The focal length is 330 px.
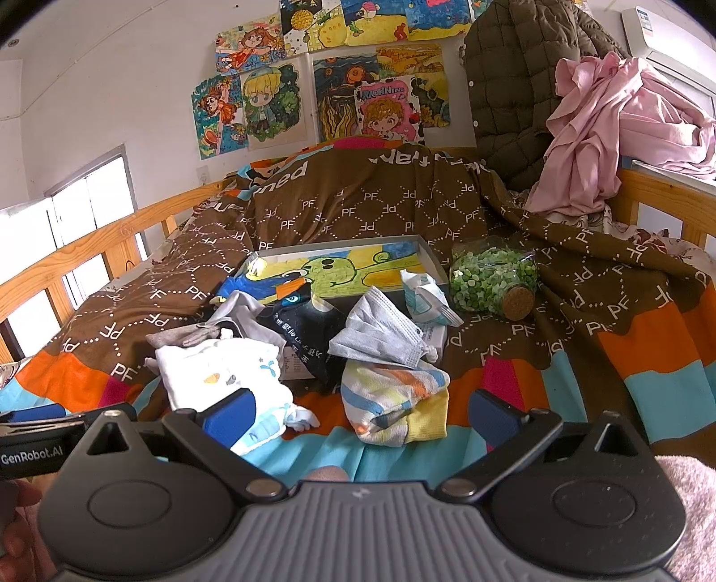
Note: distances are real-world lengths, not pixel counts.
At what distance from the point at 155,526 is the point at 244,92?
1523 mm

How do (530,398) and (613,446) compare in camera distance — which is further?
(530,398)

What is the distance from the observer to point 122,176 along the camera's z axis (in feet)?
4.328

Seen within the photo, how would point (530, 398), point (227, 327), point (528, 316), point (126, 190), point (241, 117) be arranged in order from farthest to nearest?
point (126, 190)
point (241, 117)
point (528, 316)
point (227, 327)
point (530, 398)

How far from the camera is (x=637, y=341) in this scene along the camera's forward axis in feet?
0.734

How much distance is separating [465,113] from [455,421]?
125.7 centimetres

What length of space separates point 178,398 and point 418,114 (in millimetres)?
1276

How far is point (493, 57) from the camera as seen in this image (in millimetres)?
708

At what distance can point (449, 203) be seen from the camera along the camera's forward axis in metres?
0.718

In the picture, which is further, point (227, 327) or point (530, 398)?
point (227, 327)

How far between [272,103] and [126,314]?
3.757 ft

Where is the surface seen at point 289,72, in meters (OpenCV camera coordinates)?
(-0.299, -0.971, 1.077)

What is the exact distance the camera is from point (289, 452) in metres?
0.270

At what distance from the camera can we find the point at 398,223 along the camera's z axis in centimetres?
73.9

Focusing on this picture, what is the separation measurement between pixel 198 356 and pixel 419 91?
1272mm

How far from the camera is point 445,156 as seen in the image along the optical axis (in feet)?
2.944

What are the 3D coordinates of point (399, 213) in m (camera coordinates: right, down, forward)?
(0.086, -0.228, 0.753)

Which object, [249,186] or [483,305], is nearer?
[483,305]

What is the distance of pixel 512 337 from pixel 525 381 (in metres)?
0.082

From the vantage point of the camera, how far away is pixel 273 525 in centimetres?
4.5

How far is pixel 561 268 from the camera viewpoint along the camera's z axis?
17.42 inches

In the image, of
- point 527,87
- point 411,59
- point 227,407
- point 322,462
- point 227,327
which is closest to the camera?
point 227,407

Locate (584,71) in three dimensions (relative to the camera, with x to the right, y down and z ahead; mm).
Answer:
(485, -521, 455)
